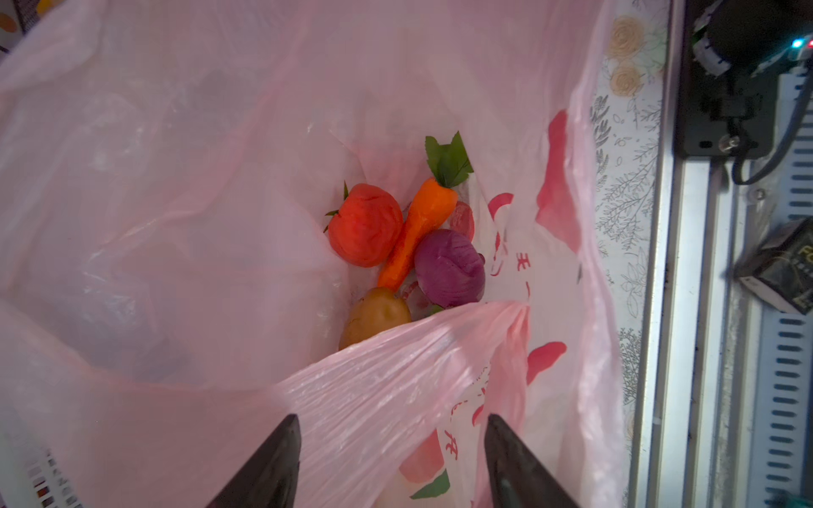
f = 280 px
Operator: If we drive the gripper forward 0.2m, do the fingertips stop short of the point where they'd be even with the purple onion? Return JSON.
Robot: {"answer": false}
Operator: Which 3D move takes the purple onion seen at (451, 268) to the orange carrot seen at (418, 228), stated as camera left/right, up/down and forward/back distances? Measure in meters. Count left and down and forward as positive. Return JSON.
Robot: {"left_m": 0.025, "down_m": -0.033, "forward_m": 0.026}
Operator: Can you tell me which way the gripper should slide sideways to avoid the red tomato seen at (365, 230)? Return JSON.
Robot: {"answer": "right"}
